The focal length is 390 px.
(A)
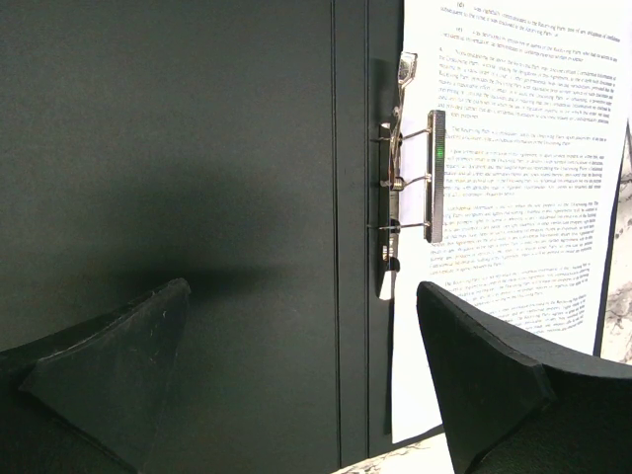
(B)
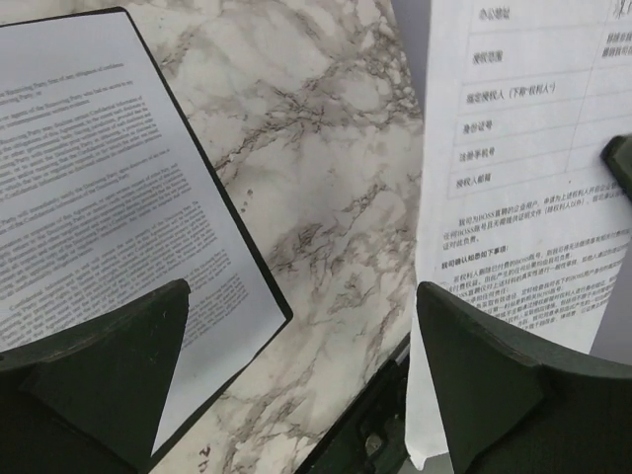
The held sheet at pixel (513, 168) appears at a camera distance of 171 mm.
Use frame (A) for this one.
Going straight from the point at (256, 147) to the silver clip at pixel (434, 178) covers 92 mm.
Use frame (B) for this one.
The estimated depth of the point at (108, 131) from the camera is 281 mm.
